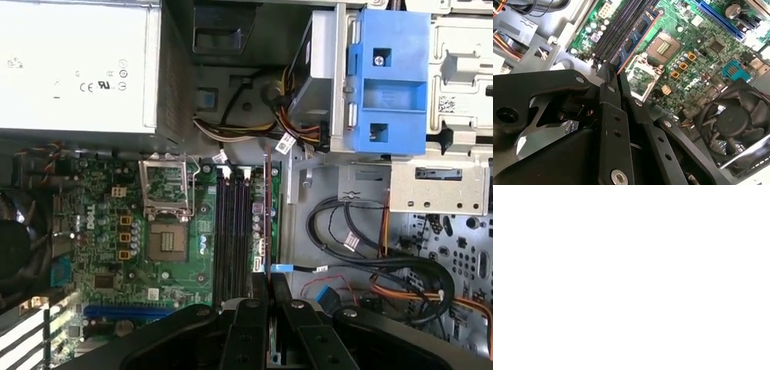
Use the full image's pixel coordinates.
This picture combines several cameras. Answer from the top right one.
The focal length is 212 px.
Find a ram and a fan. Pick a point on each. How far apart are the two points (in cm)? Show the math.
Ram: at (633, 39), depth ~ 14.9 cm
Fan: at (735, 119), depth ~ 26.5 cm
Offset across the image ~ 16.5 cm
Depth offset = 26.5 - 14.9 = 11.6 cm
Straight-line distance = sqrt(offset across the image**2 + depth offset**2) = sqrt(16.5**2 + 11.6**2) = 20.2 cm
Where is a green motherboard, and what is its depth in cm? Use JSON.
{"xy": [699, 35], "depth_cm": 30.9}
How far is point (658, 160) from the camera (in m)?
0.077
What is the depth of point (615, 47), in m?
0.315
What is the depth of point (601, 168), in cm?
6.3
